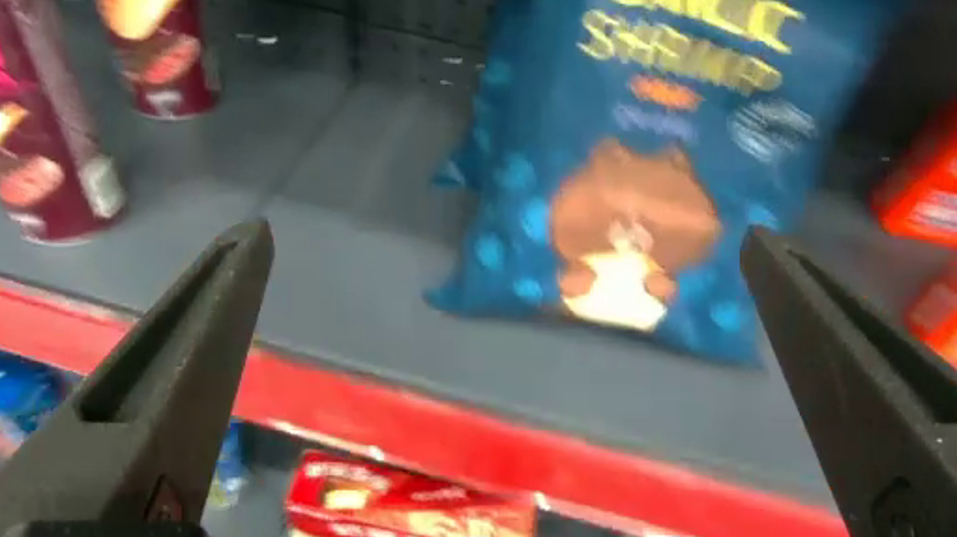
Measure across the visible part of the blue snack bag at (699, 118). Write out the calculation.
Real size ~ 16.7 cm
Opposite edges: (515, 55), (818, 159)
Size in the image = sqrt((818 - 515)**2 + (159 - 55)**2) = 320 px
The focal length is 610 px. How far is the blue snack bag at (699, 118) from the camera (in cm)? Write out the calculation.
Distance = focal length * real size / size in the image = 610 * 16.7 / 320 = 31.8 cm
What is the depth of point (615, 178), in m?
0.305
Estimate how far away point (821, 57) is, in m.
0.335
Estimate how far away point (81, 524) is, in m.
0.061
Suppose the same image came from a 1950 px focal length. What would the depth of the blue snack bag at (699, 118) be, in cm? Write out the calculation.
Distance = focal length * real size / size in the image = 1950 * 16.7 / 320 = 101.8 cm
